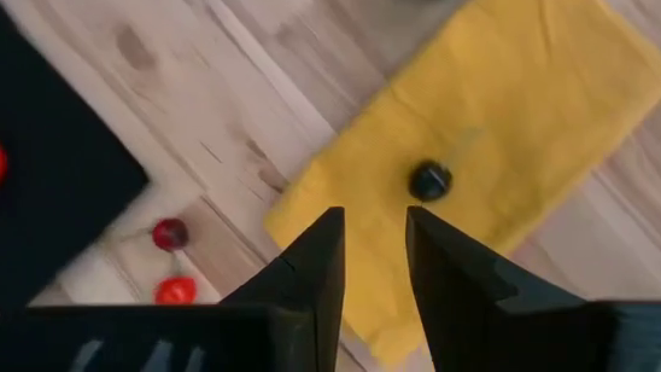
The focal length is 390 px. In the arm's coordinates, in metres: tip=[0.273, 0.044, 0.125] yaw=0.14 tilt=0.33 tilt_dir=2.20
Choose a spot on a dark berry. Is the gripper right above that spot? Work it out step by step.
Dark berry: pixel (430, 182)
Where the gripper would land: (394, 173)
Gap right in the image ≈ 0.021 m
Gap up in the image ≈ -0.004 m
Image right, in the arm's axes = (cos(yaw), sin(yaw)) = (cos(0.14), sin(0.14)) = (0.990, 0.140)
Image up, in the arm's axes = (-sin(yaw), cos(yaw)) = (-0.140, 0.990)
Move = gap right × image right + gap up × image up = 0.021 × (0.990, 0.140) + (-0.004) × (-0.140, 0.990) = (0.021, -0.001) m
Target = tip + move = (0.273, 0.044) + (0.021, -0.001) = (0.294, 0.043) m
Length of the move = √(0.021² + (-0.001)²) = 0.021 m
Lined up (within 0.02 m)? 0.021 ≥ 0.02, so no
